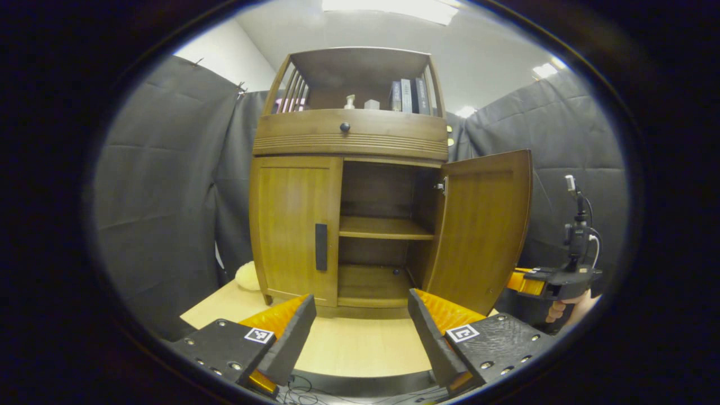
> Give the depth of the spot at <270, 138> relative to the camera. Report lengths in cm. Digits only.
48.6
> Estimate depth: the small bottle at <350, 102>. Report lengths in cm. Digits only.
69.8
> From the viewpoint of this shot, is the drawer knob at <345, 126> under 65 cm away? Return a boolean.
true
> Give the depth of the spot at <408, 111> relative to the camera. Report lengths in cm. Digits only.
58.2
